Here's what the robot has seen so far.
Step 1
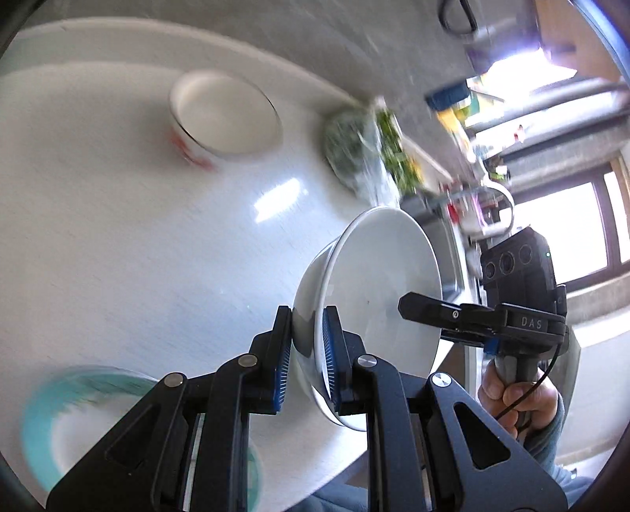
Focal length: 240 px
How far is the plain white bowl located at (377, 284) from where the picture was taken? 156 mm.
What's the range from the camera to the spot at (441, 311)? 141 mm.
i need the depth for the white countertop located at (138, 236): 168 mm.
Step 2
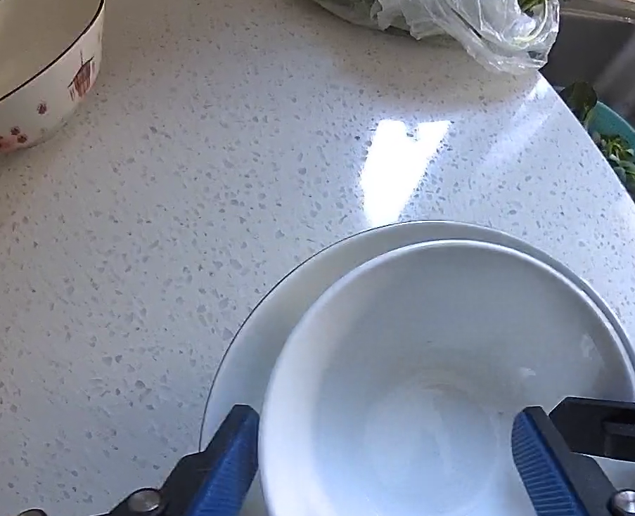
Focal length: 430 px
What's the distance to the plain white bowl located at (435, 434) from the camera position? 138 mm.
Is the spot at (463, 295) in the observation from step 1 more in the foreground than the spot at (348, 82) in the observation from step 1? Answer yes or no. No.
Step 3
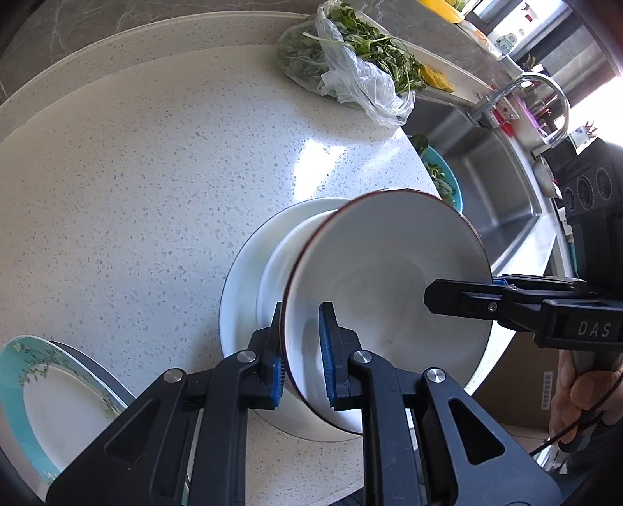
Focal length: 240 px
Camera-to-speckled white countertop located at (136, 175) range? 164 mm.
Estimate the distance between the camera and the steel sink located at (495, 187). 644 mm.
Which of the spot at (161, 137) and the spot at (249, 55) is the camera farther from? The spot at (249, 55).
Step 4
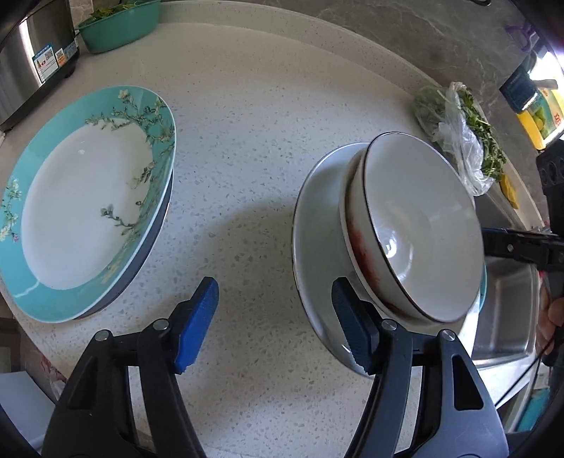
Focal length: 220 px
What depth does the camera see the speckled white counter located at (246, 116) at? 186 mm.
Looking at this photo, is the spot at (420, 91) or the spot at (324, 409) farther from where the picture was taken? The spot at (420, 91).
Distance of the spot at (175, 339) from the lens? 64 mm.
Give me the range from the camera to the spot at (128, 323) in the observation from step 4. 111 mm.
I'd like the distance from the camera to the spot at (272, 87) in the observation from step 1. 284 mm.
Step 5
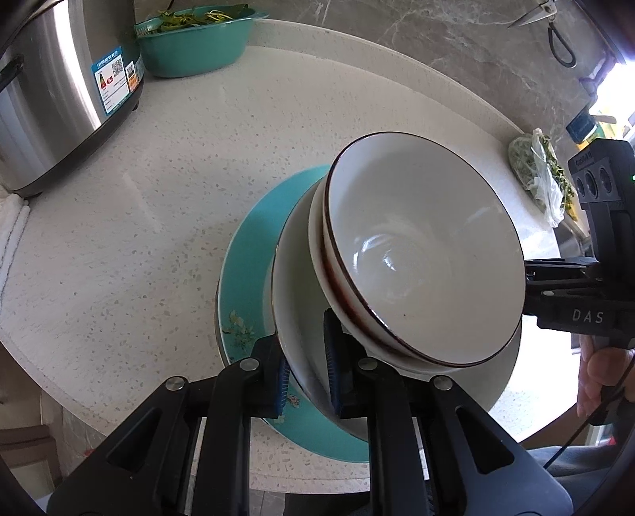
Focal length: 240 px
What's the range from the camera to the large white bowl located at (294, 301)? 93 mm.
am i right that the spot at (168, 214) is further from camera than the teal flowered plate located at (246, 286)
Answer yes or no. Yes.
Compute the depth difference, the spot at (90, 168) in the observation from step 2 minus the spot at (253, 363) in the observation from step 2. 84 mm.
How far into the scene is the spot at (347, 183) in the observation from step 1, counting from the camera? 362 mm.
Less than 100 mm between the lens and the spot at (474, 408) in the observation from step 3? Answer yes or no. Yes.
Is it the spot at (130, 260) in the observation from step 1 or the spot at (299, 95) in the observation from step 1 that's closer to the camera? The spot at (130, 260) in the observation from step 1.
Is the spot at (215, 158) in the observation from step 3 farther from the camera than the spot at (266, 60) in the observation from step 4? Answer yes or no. No.
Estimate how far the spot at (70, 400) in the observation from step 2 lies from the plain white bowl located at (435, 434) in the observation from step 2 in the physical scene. 148 mm.
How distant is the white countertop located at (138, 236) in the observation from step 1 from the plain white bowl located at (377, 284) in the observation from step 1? 195 mm.
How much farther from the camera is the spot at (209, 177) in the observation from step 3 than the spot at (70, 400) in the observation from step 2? 31 mm.
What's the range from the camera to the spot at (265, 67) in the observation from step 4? 225 mm.
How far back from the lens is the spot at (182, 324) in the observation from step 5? 138 mm.
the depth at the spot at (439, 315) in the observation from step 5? 121 mm.
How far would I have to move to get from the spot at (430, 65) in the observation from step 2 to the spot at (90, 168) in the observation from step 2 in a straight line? 211 mm.
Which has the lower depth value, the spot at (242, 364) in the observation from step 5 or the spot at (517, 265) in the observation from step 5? The spot at (242, 364) in the observation from step 5.
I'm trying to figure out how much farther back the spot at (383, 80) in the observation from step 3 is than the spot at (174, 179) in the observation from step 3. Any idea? 28 mm.
